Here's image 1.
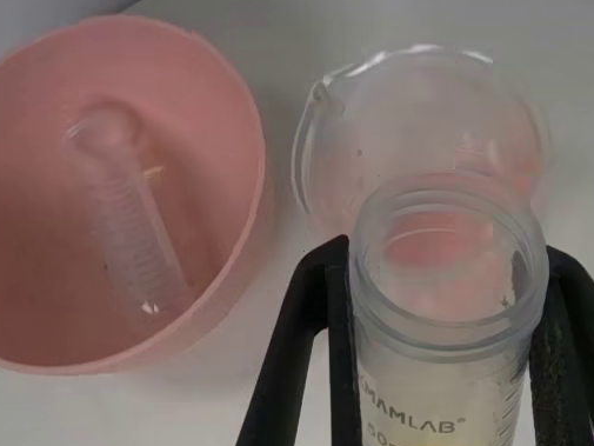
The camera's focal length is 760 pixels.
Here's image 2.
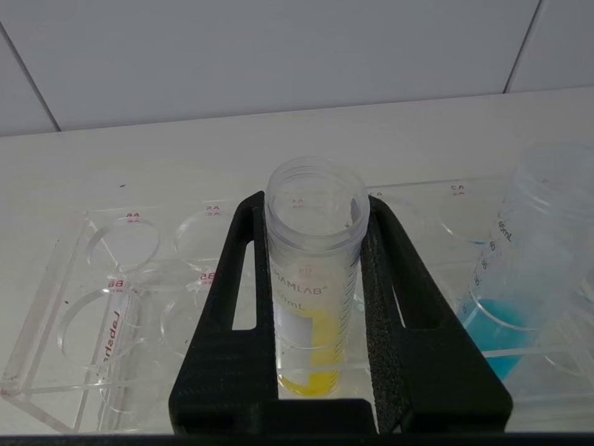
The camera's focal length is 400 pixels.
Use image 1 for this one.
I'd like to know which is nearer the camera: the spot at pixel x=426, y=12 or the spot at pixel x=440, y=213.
The spot at pixel x=440, y=213.
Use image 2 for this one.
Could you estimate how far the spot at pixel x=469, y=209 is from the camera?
About 27.4 centimetres.
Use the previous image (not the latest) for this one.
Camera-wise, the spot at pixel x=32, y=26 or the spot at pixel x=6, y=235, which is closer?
The spot at pixel x=6, y=235 is closer.
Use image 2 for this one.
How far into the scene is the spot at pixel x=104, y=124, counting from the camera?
I'd say 35.1 centimetres.
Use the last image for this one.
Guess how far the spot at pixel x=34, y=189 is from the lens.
About 29.9 centimetres from the camera.
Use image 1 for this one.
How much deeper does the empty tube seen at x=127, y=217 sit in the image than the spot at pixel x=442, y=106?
That's about 9.8 centimetres.
